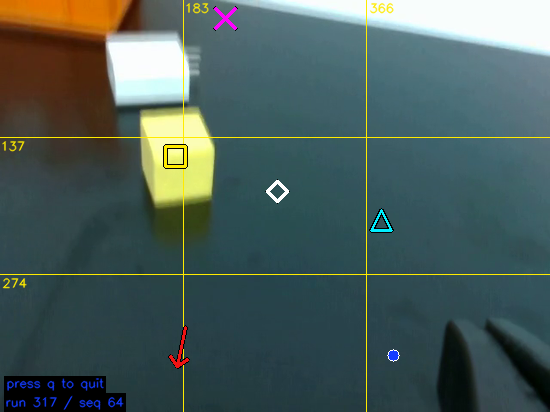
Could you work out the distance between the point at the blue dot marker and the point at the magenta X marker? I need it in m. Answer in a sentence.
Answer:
I get 0.394m.
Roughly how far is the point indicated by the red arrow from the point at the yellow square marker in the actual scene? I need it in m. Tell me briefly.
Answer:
roughly 0.118m
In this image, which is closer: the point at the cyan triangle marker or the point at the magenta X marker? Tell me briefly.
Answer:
Looks like the point at the cyan triangle marker.
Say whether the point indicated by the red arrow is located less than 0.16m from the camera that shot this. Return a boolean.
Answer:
false
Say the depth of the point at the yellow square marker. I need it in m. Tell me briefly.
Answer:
Looks like 0.298m.
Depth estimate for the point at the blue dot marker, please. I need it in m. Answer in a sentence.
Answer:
That's 0.266m.
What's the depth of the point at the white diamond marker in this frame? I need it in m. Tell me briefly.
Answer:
Close to 0.346m.
